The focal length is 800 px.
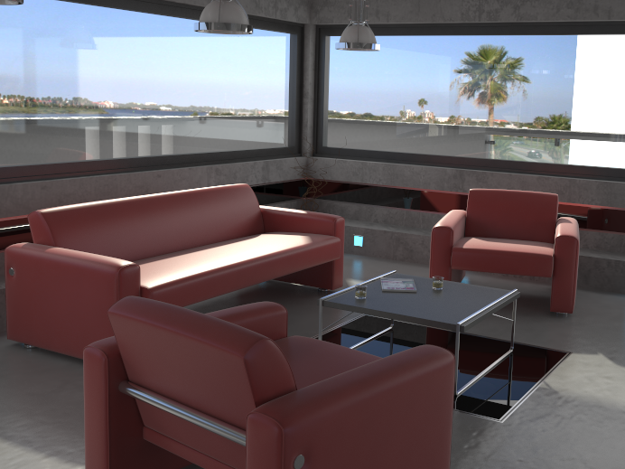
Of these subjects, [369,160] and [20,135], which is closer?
[20,135]

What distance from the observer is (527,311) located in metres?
6.45

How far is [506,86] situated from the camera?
8015 millimetres

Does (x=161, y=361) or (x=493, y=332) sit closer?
(x=161, y=361)

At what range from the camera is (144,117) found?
7.21 m

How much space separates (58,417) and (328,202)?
5.27 meters

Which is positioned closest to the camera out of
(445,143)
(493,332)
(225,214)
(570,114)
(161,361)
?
(161,361)

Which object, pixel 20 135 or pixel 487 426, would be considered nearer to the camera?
pixel 487 426

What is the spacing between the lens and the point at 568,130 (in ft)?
25.4

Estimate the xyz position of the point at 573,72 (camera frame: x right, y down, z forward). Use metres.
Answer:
(2.55, -1.58, 7.63)

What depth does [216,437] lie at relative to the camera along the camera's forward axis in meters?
3.03

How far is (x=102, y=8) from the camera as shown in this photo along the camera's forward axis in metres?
6.67

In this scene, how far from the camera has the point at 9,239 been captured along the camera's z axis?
603 centimetres

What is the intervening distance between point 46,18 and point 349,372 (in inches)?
175

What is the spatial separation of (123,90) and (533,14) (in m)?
3.91

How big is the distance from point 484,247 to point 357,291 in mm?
1733

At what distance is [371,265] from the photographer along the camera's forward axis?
8.07m

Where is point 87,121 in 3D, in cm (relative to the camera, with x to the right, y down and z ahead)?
(-184, -93, 668)

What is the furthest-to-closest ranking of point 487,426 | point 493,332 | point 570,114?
point 570,114
point 493,332
point 487,426

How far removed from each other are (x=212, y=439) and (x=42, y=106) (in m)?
4.07

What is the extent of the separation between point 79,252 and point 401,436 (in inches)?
108

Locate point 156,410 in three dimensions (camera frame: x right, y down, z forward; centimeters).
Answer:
(-62, 70, 327)

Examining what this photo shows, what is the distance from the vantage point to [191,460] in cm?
322
